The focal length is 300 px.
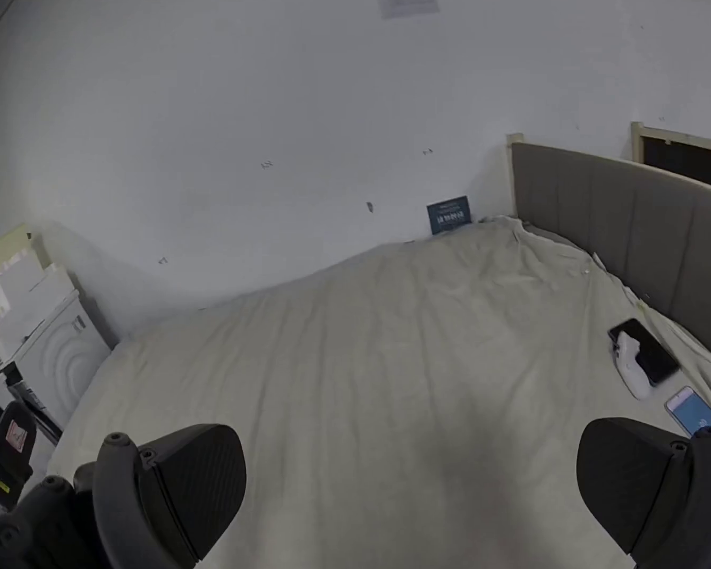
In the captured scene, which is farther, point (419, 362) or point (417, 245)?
point (417, 245)

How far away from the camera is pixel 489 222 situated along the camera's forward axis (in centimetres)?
107.9

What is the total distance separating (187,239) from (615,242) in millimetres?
1509

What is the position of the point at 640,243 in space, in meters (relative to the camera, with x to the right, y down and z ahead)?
(0.592, -0.085, 0.434)

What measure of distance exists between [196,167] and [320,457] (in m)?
1.117

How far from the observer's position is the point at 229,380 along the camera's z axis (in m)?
0.761

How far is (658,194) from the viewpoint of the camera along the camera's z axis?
0.351 m

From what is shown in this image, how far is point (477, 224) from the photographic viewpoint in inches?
43.53

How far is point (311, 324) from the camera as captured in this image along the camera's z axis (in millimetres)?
880

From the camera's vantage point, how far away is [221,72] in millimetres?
902

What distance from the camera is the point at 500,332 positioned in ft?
1.936

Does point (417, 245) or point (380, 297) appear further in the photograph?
point (417, 245)

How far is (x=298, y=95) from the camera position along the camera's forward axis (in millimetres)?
962

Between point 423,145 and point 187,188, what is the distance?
96.8 centimetres

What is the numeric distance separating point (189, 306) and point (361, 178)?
1002 mm

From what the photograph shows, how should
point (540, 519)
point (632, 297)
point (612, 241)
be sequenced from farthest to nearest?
1. point (612, 241)
2. point (632, 297)
3. point (540, 519)

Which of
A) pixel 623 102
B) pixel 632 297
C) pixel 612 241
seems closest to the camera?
pixel 632 297

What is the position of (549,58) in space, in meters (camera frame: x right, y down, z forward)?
(0.760, -0.959, 0.837)

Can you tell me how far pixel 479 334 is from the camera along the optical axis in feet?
2.005

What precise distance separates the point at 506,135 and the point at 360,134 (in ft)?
1.947

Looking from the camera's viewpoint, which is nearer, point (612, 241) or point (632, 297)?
point (632, 297)

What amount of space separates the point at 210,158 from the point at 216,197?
0.155 metres

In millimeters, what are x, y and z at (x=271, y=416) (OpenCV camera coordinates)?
(-192, 282, 611)
